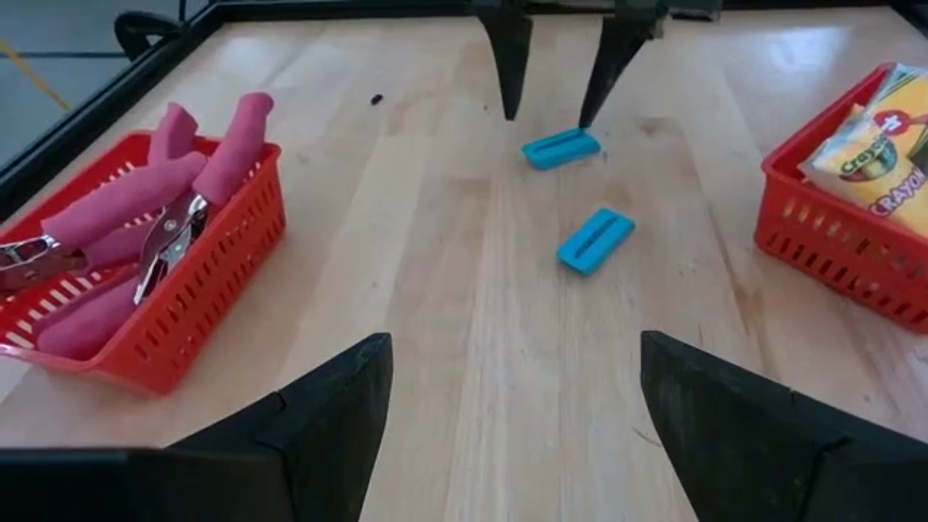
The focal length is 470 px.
Query: How far ahead of your fingertips is the blue block seen at (587, 247), counting only the way the gripper faces? Reply in plain English.
Result: 15.7 cm more.
Query: Is 30 cm more than the distance from the fingertips to the tool basket seen at (147, 355)?
Result: Yes.
Query: Is the closest approach of the TCP's axis to the blue block seen at (587, 247) within 3.2 cm?
Result: No.
